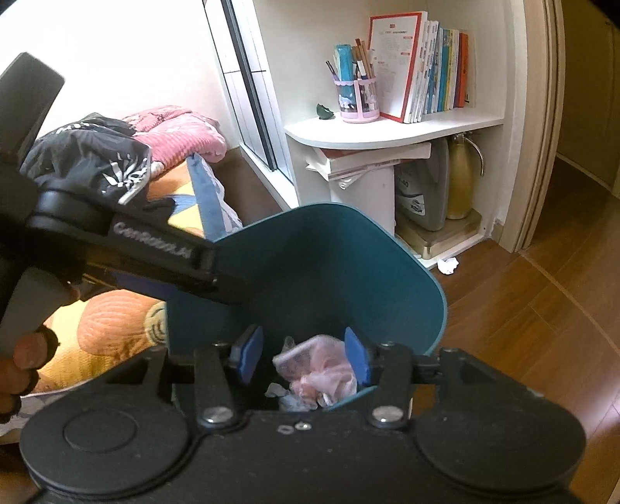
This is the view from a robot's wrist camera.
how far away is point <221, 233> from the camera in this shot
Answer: 46cm
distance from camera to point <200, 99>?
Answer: 141cm
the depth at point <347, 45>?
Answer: 47cm
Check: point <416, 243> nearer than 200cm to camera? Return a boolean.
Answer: True
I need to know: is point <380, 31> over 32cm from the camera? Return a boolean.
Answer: True
